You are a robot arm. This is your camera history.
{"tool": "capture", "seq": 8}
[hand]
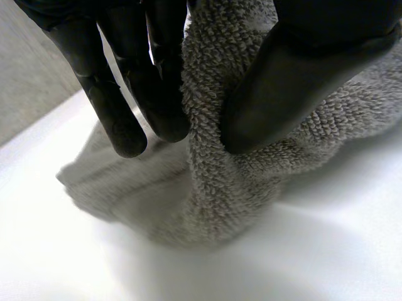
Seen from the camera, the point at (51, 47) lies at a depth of 538 mm.
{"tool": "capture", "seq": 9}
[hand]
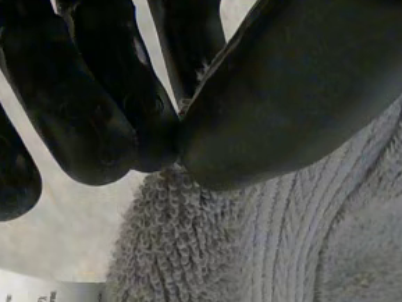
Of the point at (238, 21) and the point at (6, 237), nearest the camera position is the point at (6, 237).
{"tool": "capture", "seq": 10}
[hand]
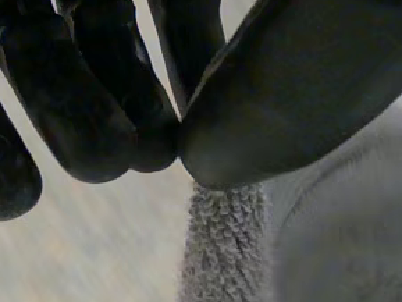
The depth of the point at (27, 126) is 516 mm.
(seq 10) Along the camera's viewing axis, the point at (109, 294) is 524 mm out.
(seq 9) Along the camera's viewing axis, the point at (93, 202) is 675 mm out.
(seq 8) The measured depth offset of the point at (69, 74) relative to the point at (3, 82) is 84 mm.
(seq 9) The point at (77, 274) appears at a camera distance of 664 mm.
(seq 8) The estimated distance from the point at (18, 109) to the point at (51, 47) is 154 mm.
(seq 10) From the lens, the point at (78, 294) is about 515 mm away.
